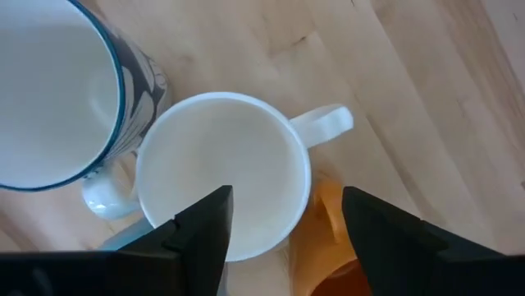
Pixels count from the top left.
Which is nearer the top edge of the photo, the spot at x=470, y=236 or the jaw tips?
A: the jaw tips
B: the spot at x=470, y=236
A
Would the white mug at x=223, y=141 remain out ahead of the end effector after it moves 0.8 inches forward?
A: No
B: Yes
B
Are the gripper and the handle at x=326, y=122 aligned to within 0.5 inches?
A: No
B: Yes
A
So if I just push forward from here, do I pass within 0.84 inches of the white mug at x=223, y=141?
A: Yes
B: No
B
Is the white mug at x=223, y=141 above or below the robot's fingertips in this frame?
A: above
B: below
A
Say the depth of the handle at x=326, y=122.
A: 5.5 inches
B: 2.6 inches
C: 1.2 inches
A
